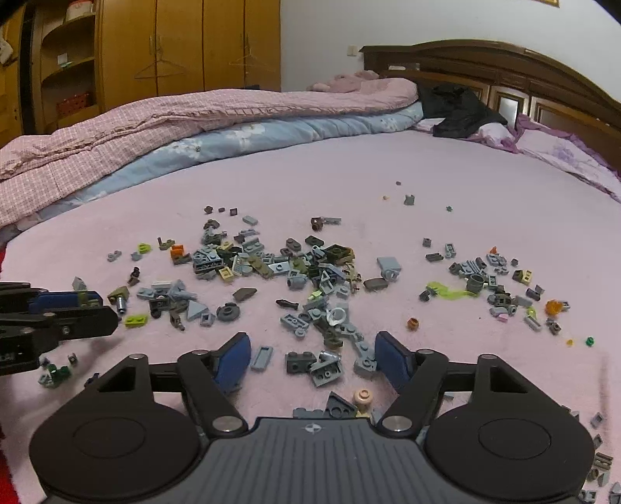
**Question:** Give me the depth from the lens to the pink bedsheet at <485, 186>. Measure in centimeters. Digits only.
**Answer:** 44.2

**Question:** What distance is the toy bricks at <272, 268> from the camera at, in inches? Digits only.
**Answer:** 8.4

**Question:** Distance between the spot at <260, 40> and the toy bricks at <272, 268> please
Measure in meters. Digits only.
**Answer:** 2.596

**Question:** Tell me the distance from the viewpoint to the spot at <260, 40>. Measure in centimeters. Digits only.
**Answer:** 185.2

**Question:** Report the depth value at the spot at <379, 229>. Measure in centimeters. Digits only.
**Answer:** 27.7

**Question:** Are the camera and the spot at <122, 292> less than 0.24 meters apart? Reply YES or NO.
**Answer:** YES

